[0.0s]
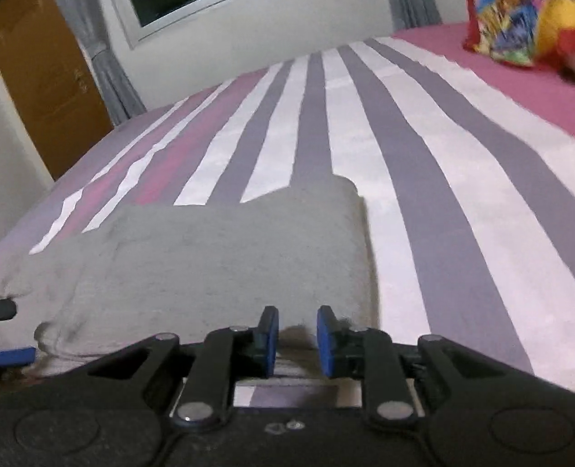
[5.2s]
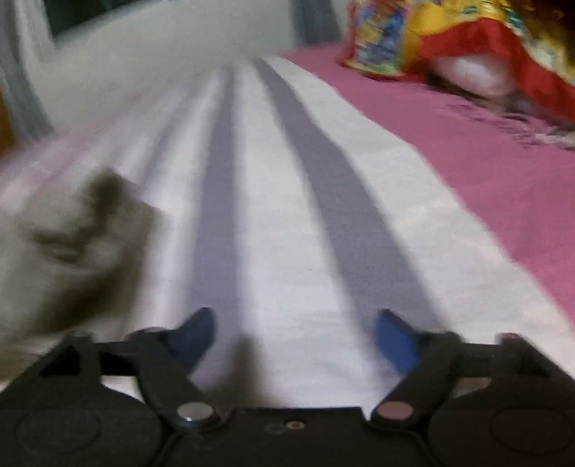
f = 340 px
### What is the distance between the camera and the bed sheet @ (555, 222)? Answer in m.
Around 0.2 m.

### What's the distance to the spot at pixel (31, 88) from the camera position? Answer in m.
That's 1.5 m.

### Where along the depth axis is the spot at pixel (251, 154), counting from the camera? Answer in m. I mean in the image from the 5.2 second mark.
It's about 0.4 m away.

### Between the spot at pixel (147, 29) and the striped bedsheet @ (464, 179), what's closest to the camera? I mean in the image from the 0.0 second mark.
The striped bedsheet @ (464, 179), I think.

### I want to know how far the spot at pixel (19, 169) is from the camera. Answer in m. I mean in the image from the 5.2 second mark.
0.7 m.

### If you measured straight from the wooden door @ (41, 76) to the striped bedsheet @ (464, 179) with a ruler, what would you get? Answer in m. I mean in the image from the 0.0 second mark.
2.6 m

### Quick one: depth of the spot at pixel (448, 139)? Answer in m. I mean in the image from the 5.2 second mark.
That's 0.3 m.

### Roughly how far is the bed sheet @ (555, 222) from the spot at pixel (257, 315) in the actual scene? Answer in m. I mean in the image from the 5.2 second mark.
About 0.2 m apart.

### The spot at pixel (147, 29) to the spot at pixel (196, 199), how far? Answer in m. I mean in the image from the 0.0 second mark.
I get 1.9 m.

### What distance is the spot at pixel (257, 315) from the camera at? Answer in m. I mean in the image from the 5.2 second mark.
That's 0.2 m.

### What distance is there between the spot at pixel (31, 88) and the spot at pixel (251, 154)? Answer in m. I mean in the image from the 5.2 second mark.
That's roughly 2.1 m.

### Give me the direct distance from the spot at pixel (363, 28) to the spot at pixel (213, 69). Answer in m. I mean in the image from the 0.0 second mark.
They're about 0.9 m apart.

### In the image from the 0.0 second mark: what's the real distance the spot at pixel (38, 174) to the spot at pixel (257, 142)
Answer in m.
I get 2.6 m.

